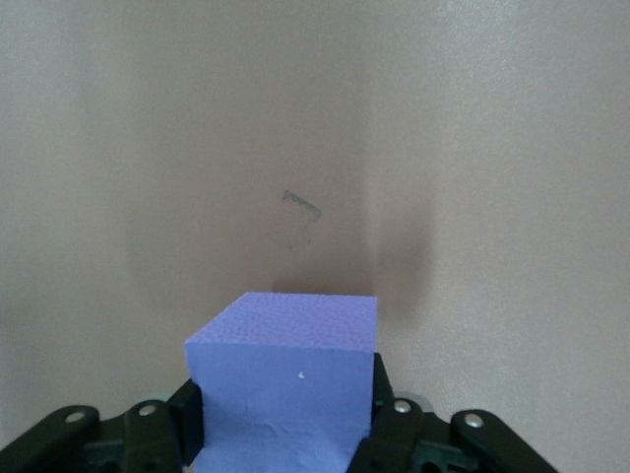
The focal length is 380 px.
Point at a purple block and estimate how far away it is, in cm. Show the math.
Pixel: (281, 365)
Edge pixels: (196, 382), (371, 382)
Size in the image = 371 - 196 = 175 px
Actual size ~ 5.5 cm
Distance = focal length * actual size / size in the image = 380 * 5.5 / 175 = 11.9 cm
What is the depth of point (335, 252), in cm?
17.8
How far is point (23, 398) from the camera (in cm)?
21.4
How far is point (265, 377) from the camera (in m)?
0.114
